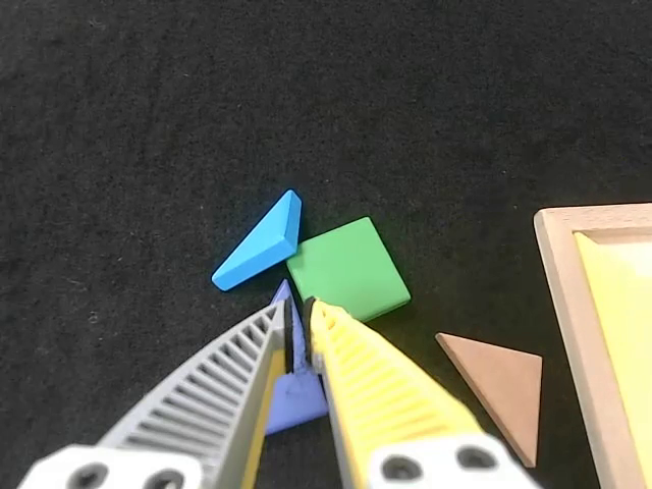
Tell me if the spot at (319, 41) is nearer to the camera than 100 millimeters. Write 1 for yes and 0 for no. 0
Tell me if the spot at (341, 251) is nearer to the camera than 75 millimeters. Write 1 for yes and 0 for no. 0
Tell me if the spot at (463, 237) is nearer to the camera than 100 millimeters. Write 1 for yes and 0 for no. 0
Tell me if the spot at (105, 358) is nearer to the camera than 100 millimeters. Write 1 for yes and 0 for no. 0
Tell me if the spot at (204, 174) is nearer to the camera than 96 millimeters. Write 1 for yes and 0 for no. 0
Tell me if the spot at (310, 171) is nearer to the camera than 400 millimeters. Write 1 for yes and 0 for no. 1
